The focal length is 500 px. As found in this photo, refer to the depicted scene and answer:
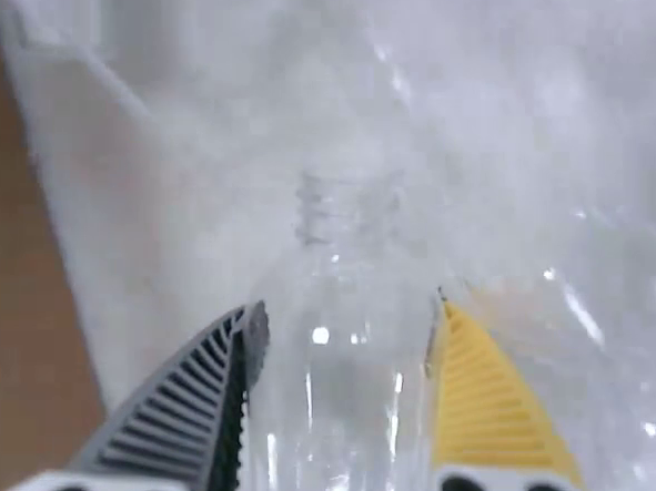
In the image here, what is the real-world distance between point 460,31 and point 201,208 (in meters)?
0.081

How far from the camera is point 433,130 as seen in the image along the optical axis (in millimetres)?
126

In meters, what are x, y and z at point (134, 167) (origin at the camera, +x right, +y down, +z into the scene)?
(-0.053, -0.021, 0.138)

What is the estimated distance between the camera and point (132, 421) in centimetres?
8.8

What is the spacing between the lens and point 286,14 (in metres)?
0.119

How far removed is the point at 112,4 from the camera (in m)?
0.121

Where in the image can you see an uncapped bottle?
(349, 263)

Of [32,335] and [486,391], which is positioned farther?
[32,335]

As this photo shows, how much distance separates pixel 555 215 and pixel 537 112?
1.08 inches

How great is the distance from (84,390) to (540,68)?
16.0 centimetres

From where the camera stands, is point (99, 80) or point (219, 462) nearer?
point (219, 462)

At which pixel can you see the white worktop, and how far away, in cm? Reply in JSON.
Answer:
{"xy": [155, 207], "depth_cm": 14.2}

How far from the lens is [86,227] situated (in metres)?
0.146

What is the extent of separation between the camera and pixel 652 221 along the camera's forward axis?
129 millimetres

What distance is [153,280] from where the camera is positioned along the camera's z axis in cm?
15.2

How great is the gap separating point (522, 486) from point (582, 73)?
0.304 feet

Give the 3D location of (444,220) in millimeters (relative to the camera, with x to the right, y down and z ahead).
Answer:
(31, -7, 135)

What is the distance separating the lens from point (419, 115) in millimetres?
125
